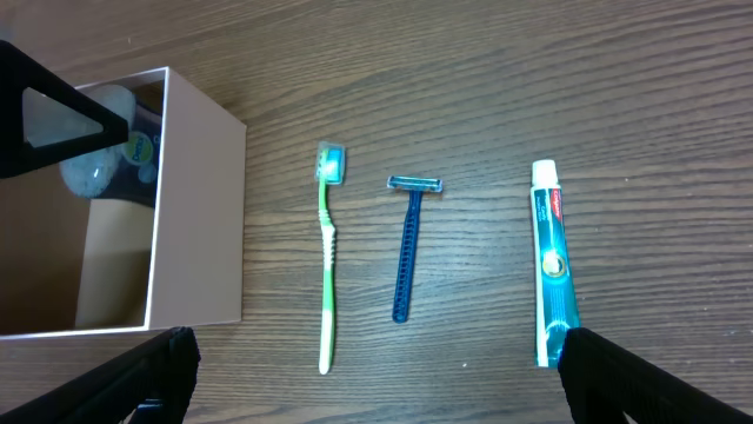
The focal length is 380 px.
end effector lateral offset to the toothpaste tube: right by 0.126 m
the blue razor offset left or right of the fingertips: right by 0.034 m
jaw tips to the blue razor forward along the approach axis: 0.213 m
